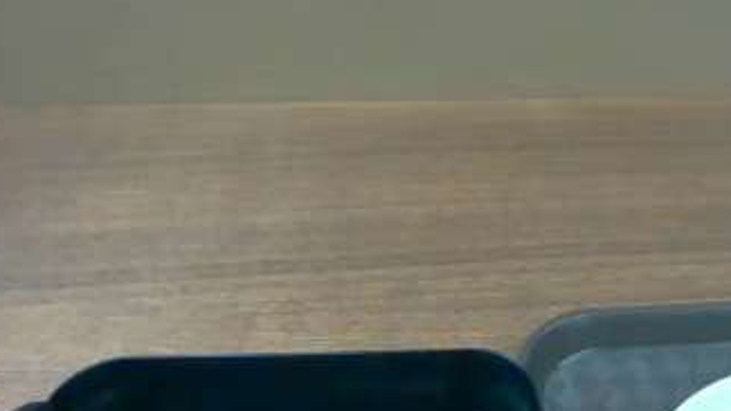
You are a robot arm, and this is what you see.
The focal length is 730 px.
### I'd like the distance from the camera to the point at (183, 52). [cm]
61.5 cm.

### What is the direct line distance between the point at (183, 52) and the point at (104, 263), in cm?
23.6 cm.

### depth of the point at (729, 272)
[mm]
393 mm.

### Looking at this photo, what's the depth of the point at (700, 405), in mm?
284 mm.

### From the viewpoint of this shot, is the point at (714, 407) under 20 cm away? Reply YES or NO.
NO.

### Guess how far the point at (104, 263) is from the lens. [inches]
17.4 in.

